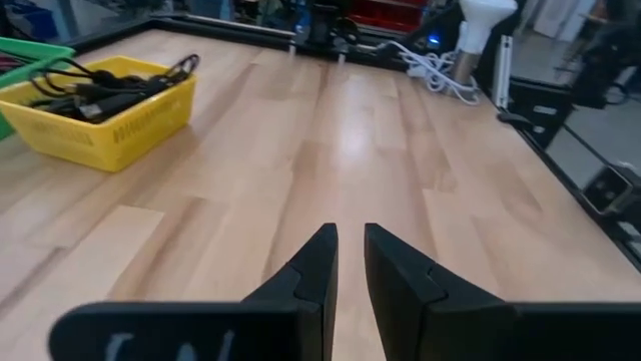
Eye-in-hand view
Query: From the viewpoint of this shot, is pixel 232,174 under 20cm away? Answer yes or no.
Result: No
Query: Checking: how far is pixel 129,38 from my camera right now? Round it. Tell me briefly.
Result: Its depth is about 62cm.
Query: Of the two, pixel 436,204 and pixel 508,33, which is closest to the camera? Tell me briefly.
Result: Pixel 436,204 is in front.
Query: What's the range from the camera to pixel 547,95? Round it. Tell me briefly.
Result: 70cm, roughly.
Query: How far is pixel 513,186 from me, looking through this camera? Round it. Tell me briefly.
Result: Roughly 39cm from the viewpoint.
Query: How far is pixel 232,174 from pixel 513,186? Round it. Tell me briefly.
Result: Straight line: 33cm.
